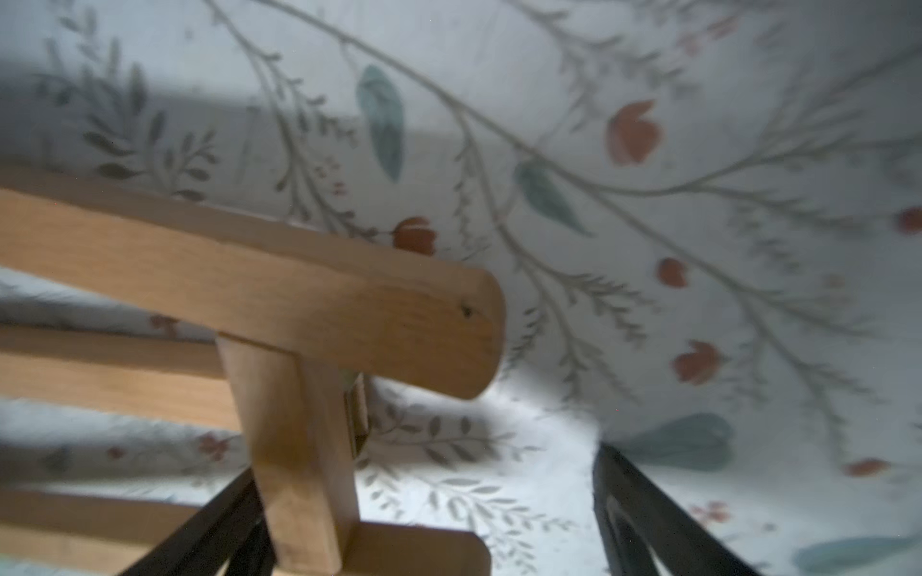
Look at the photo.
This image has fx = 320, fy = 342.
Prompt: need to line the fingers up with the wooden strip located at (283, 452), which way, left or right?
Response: Should be left.

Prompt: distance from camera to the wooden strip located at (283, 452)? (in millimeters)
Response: Roughly 70 millimeters from the viewpoint.

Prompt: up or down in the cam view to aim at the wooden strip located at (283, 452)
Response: Up in the wrist-cam view.

